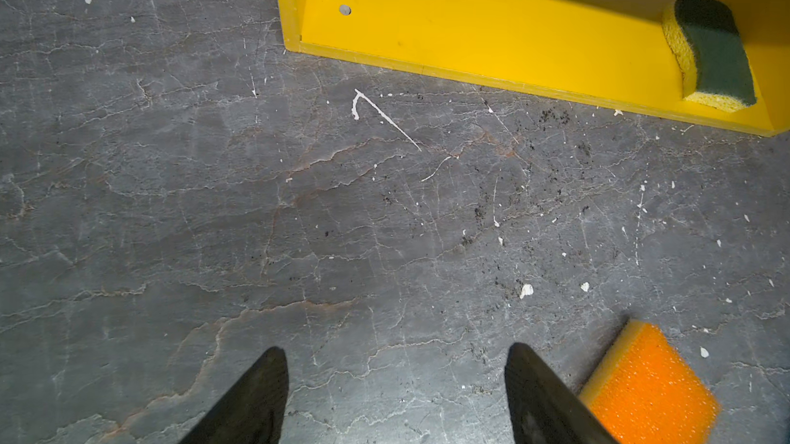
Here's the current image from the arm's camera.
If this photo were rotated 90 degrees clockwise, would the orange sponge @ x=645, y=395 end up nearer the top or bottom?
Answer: bottom
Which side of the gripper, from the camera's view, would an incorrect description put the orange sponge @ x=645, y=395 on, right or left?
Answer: left
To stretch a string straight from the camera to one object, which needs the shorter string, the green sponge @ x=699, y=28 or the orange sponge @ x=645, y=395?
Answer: the orange sponge
